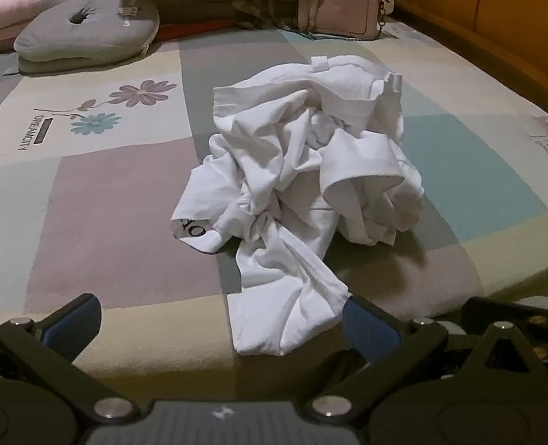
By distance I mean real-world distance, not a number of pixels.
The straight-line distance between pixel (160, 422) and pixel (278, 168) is 23.8cm.
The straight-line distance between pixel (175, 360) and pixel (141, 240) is 11.9cm.
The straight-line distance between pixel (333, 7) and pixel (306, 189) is 72.1cm.
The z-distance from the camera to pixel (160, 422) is 5.5cm.
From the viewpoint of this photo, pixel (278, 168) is 28.0cm away.
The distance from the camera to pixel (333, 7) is 79.2cm.
